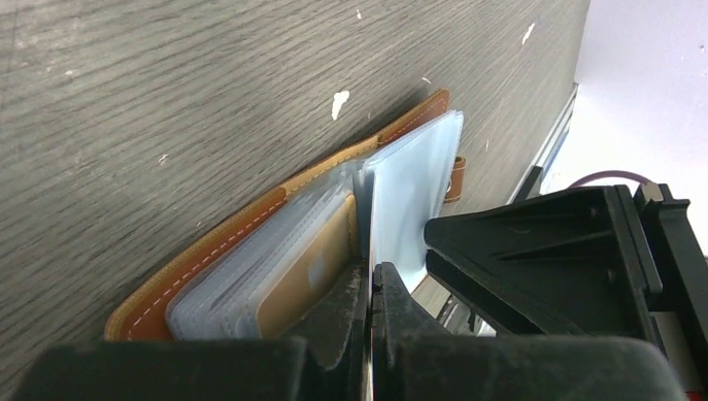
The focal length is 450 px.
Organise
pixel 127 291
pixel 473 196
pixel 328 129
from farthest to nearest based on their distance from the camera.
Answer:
1. pixel 473 196
2. pixel 328 129
3. pixel 127 291

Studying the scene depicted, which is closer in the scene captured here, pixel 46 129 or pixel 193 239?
pixel 46 129

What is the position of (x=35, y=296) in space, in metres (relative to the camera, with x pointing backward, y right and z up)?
(-0.079, -0.055, -0.017)

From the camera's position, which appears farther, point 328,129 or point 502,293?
point 502,293

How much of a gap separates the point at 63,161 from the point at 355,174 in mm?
82

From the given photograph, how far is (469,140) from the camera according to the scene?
26.3 centimetres

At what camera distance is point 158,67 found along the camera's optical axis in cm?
8.7

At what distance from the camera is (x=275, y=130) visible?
0.120 m

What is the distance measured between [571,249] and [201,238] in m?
0.142

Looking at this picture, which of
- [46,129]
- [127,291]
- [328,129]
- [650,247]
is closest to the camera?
[46,129]

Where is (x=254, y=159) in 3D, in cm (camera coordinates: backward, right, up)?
(-11.6, -2.5, 1.1)

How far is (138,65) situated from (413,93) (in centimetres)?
12.0

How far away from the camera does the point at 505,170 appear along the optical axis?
14.45 inches

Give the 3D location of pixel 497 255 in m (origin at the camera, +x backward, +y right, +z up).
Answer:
(-0.186, 0.061, -0.023)

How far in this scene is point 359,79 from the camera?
0.485 feet

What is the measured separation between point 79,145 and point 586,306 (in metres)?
0.165

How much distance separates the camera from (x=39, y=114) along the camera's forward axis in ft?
0.238

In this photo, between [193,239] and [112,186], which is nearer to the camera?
[112,186]

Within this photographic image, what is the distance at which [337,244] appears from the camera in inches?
5.33

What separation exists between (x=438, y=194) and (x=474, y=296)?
0.164ft

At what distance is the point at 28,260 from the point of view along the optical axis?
3.02 inches

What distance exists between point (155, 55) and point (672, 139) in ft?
2.242

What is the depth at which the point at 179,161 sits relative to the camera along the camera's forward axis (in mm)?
97
